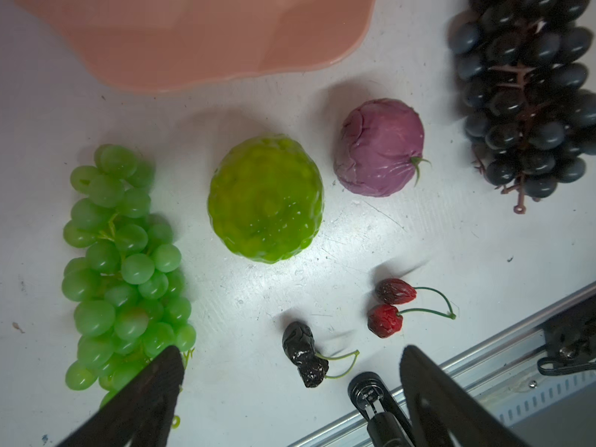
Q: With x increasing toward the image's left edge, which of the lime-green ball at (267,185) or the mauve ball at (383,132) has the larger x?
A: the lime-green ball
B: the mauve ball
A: A
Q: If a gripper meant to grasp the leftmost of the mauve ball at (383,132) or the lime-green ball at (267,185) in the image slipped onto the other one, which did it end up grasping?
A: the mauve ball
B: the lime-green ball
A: A
